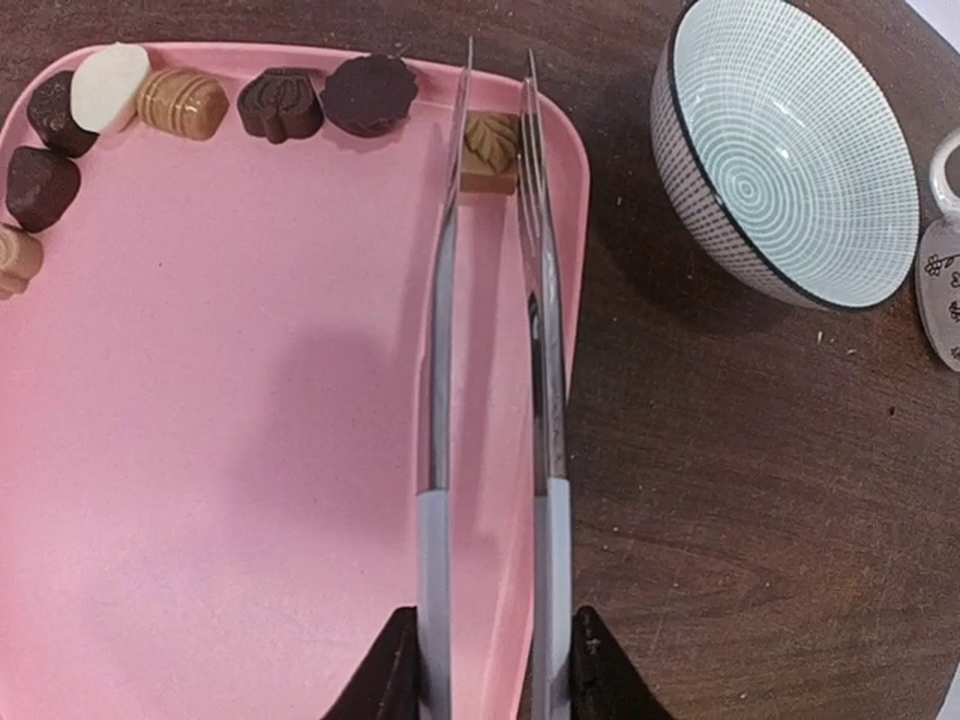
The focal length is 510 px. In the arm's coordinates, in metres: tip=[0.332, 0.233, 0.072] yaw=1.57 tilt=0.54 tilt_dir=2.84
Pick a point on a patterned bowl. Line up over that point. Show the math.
Patterned bowl: at (788, 150)
Where the gripper would land: (461, 549)
Offset right in the picture ≈ 0.128 m
Offset up in the picture ≈ 0.140 m
Picture right, in the arm's axes = (cos(yaw), sin(yaw)) = (cos(1.57), sin(1.57)) = (0.001, 1.000)
Picture up, in the arm's axes = (-sin(yaw), cos(yaw)) = (-1.000, 0.001)
Move = offset right × picture right + offset up × picture up = 0.128 × (0.001, 1.000) + 0.140 × (-1.000, 0.001) = (-0.140, 0.128) m
Target = tip + move = (0.332, 0.233) + (-0.140, 0.128) = (0.192, 0.361) m
Length of the move = √((-0.140)² + 0.128²) = 0.190 m
Lined up before moving (within 0.02 m)? 0.190 ≥ 0.02, so no
